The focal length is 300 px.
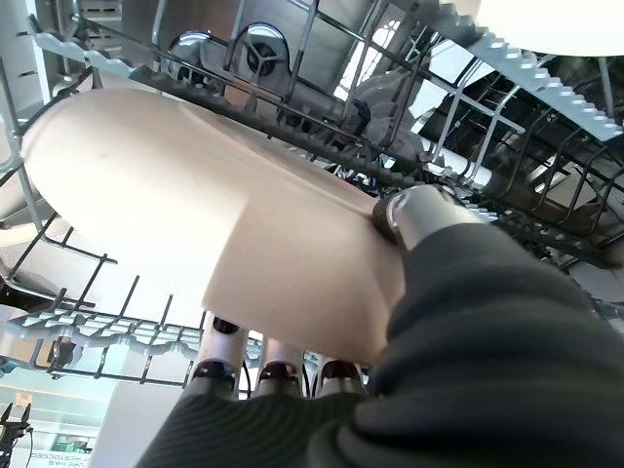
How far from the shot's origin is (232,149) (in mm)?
95

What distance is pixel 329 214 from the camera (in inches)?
3.81

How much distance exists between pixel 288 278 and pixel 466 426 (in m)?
0.060

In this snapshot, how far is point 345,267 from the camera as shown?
0.308 feet

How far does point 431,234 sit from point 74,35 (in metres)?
0.191

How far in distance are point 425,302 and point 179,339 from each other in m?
0.234

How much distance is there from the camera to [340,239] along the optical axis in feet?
0.310

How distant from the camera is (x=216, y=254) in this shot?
3.54 inches

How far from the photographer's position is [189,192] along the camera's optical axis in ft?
0.287

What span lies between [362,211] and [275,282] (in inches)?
1.57

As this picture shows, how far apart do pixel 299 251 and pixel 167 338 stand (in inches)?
7.67

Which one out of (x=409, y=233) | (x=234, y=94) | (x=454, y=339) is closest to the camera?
(x=454, y=339)

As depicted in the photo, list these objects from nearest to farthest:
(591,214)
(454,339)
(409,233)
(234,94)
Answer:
(454,339) → (409,233) → (234,94) → (591,214)

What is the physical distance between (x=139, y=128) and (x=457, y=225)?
9.2 centimetres

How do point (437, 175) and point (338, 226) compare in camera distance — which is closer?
point (338, 226)

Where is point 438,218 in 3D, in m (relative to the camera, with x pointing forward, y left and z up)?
(0.068, -0.031, 0.004)

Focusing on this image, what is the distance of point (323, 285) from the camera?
0.093m

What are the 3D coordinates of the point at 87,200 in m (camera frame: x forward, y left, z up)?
(0.089, 0.066, 0.011)

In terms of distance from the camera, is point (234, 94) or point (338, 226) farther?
point (234, 94)

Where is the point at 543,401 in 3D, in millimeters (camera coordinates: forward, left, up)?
(37, -30, -21)

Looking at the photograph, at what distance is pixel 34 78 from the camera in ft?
0.519

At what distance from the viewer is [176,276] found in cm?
9.3

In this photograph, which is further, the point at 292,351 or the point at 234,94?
the point at 234,94
